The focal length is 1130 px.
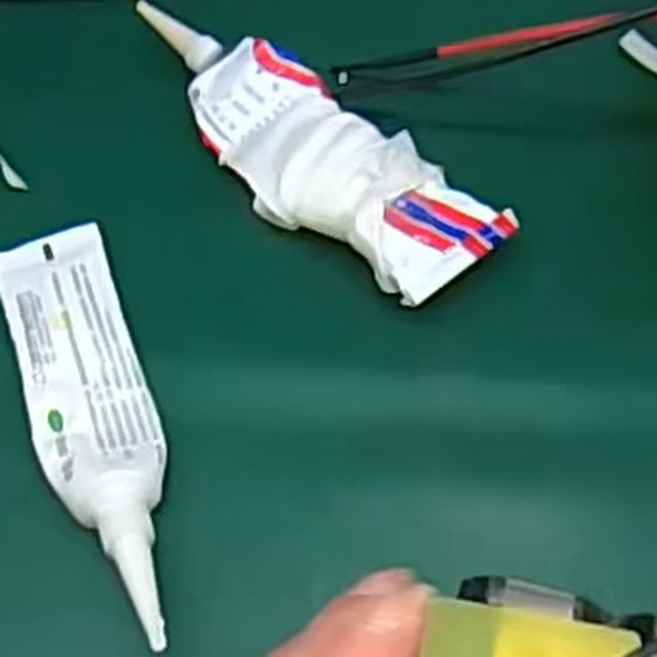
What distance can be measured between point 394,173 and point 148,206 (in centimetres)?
9.2

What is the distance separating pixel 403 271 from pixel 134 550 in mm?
120

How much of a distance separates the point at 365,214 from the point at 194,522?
112mm

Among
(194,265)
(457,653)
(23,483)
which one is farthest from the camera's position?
(194,265)

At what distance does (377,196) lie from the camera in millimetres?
377

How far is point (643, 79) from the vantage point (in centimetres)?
42.0

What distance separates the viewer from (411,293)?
0.361 meters

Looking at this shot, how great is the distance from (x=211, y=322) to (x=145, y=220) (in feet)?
0.166

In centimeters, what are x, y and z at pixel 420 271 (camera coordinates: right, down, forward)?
(3.0, -1.8, 36.4)

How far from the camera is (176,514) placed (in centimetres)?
34.2

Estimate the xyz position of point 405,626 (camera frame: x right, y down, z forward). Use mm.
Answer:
(14, 55, 213)

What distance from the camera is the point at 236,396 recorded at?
1.200 feet

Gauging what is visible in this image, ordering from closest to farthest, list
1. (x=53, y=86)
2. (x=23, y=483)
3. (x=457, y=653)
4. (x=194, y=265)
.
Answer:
1. (x=457, y=653)
2. (x=23, y=483)
3. (x=194, y=265)
4. (x=53, y=86)

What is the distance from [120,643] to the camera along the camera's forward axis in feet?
1.032

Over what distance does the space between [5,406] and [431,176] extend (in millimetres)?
161

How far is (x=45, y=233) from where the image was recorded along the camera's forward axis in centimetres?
39.9

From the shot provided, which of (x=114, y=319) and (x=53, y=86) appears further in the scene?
(x=53, y=86)

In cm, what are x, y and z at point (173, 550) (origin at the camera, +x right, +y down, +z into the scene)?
(-4.5, 6.4, 33.4)

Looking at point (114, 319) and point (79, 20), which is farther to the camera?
point (79, 20)

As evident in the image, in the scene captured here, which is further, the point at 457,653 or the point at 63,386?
the point at 63,386

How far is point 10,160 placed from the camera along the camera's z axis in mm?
418

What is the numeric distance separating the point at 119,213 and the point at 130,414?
86 mm

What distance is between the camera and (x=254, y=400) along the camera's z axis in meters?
0.365
